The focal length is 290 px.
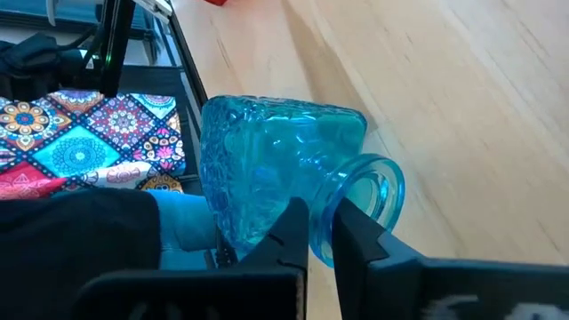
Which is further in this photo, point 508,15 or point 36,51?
point 36,51

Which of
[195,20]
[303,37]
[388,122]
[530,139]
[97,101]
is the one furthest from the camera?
[97,101]

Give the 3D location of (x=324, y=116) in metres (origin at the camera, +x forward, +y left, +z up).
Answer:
(0.126, -0.015, 0.019)

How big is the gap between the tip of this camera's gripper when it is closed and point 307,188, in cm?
1.1

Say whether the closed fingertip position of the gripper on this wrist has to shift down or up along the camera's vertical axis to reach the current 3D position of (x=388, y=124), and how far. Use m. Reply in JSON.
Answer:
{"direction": "up", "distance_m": 0.036}

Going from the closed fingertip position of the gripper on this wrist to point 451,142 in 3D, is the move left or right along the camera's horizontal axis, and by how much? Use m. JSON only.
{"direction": "right", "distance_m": 0.057}

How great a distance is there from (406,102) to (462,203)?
1.97 inches

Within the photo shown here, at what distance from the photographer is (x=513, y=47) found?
0.102 m

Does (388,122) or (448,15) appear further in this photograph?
(388,122)

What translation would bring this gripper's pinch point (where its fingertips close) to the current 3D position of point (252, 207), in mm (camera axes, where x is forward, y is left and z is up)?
(14, 27, -2)

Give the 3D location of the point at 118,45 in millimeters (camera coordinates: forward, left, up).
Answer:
(454, 273, 182)

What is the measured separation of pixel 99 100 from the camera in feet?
5.874

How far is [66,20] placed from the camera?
179.9cm

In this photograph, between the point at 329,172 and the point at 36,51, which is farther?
the point at 36,51

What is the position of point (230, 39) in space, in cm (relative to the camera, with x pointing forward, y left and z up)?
(23.4, 4.9, 9.8)

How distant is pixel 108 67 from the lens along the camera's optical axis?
0.479 metres

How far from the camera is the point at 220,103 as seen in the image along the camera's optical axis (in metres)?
0.147

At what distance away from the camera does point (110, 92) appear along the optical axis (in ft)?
1.698

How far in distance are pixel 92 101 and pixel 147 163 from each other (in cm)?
50.5

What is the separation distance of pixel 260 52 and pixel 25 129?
1.898 metres

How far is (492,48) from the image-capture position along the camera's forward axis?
4.20 inches

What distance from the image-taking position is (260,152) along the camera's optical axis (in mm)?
121

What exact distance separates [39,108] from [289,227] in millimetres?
2078

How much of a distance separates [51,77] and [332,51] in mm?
495

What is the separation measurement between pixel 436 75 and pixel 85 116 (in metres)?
2.062

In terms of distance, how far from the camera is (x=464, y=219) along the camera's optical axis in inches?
4.71

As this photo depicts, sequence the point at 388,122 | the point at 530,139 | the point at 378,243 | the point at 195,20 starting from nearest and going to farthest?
the point at 378,243, the point at 530,139, the point at 388,122, the point at 195,20
